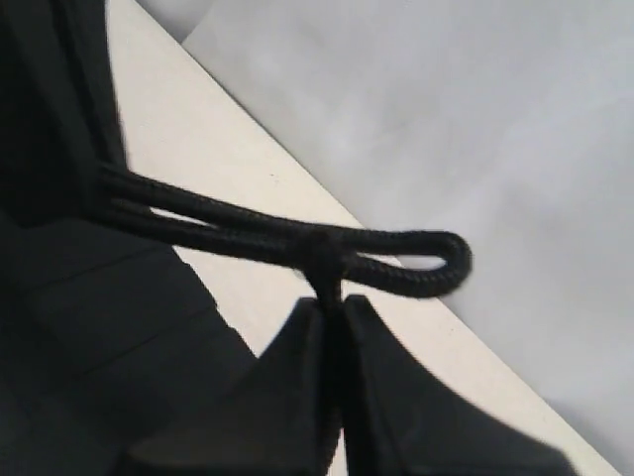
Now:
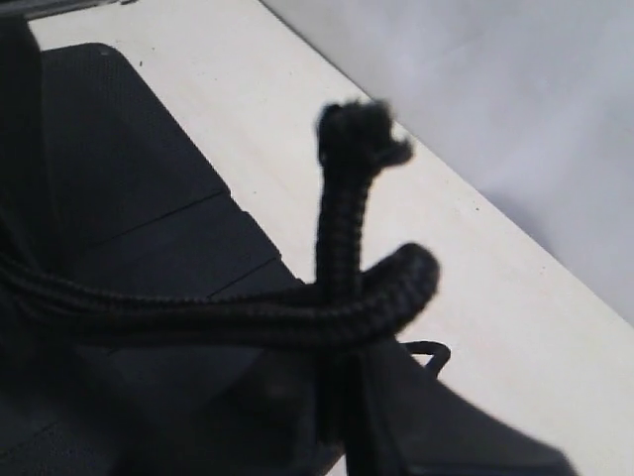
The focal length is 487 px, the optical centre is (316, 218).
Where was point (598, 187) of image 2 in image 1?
[499, 261]
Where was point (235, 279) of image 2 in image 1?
[175, 326]
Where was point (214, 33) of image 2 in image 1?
[161, 98]
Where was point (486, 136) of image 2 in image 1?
[406, 210]
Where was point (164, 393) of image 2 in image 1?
[100, 435]
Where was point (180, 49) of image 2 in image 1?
[127, 109]
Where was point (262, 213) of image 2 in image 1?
[198, 269]
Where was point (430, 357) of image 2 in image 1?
hidden
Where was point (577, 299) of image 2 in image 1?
[483, 363]
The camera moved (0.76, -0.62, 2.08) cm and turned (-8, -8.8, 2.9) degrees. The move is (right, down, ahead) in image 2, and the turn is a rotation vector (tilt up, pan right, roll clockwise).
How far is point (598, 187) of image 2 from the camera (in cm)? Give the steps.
In image 1: (499, 261)
Lens distortion: small
Without the rotation = (499, 261) rotated by (8, 8.8, -2.9) degrees = (590, 181)
Shift in x = 590 - 598 = -8 px, too small to triangulate
Estimated depth ≈ 35.5 cm
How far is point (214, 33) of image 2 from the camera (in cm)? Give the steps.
In image 1: (161, 98)
Lens distortion: small
Without the rotation = (161, 98) rotated by (8, 8.8, -2.9) degrees = (228, 35)
Shift in x = 228 - 214 = 14 px
Pixels from centre = 228 - 316 = -88 px
Depth = (focal length · move right - pixels from centre · move ahead) / shift = (487 · 0.76 - (-88) · 2.08) / 14 = (370.12 - (-183.04)) / 14 = 553.16 / 14 = 39.5 cm
